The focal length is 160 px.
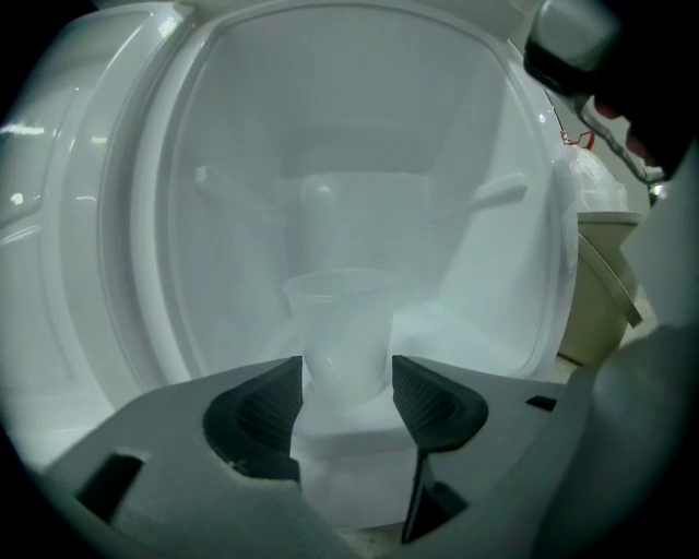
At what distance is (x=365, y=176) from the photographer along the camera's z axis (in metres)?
0.205

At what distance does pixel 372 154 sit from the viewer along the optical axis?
7.75 inches

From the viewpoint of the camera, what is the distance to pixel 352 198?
20.9 centimetres

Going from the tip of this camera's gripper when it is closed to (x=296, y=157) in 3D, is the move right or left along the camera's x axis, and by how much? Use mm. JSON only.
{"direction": "left", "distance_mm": 80}

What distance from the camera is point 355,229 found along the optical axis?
216 millimetres

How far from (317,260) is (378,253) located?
84 mm

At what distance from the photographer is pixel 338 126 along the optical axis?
179mm

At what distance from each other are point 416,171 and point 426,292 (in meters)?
0.180

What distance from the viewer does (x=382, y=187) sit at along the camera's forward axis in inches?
8.27

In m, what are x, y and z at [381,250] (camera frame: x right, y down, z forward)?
(0.043, -0.037, 0.224)

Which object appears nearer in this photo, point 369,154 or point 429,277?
point 369,154

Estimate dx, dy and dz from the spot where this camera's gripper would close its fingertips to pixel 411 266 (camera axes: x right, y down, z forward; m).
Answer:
(0.080, -0.068, 0.121)

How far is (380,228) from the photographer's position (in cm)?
21.9

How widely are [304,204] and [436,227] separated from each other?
0.187 m

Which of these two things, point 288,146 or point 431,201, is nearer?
point 288,146

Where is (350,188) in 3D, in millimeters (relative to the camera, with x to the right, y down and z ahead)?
(-1, -120, 206)

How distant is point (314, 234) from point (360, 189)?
0.088 meters

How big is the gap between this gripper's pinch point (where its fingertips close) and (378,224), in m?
0.169

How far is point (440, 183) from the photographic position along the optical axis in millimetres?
196

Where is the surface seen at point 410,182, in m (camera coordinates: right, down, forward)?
(0.086, -0.137, 0.212)

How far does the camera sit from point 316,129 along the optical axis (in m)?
0.177

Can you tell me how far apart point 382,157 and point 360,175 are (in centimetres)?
4.2

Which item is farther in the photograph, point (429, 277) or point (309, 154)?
point (429, 277)

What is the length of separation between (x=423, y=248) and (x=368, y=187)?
0.383 feet
